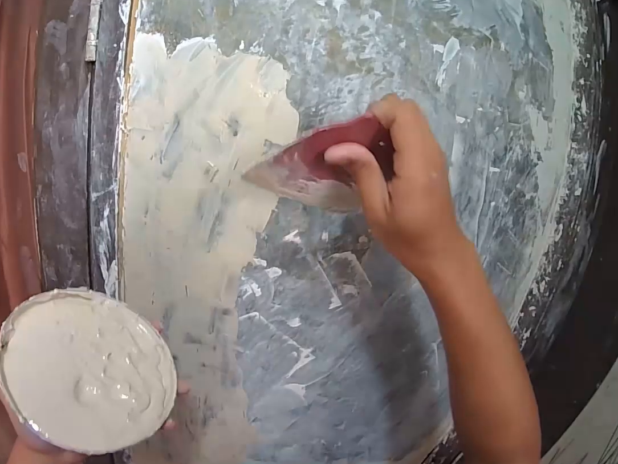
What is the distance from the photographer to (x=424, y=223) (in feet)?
0.76

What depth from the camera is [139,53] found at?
27.4 centimetres

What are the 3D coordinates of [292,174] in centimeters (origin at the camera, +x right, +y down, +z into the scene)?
(-1.2, -4.3, 26.4)

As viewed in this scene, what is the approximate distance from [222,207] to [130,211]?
0.10m

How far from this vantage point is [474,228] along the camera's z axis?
16.21 inches

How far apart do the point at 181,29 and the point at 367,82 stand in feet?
0.62

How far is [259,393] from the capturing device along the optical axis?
0.44 metres

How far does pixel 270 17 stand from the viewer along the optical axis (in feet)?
0.94

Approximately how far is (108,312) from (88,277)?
0.11m

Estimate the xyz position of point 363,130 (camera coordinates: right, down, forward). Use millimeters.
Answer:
(39, -66, 230)

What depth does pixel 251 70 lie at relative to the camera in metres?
0.30

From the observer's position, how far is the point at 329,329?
1.386 ft

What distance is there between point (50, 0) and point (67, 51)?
69 millimetres

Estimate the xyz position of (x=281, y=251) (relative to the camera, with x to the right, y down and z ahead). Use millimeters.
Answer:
(-29, 21, 372)

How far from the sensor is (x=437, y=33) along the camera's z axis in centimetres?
32.1

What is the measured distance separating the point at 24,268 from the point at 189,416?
0.54 m

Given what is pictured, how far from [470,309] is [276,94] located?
0.25 meters

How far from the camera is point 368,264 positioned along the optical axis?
0.40m
